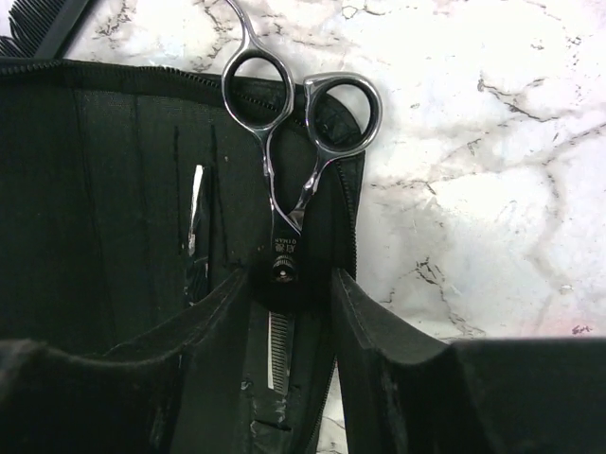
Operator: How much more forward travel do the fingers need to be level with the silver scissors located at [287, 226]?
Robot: Around 1.4 centimetres.
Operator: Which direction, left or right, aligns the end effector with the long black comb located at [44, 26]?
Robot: Left.
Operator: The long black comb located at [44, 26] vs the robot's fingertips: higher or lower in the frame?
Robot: Higher.
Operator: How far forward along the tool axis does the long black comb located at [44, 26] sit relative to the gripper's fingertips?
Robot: Around 6.3 centimetres.
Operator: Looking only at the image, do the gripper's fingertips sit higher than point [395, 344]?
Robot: Yes.
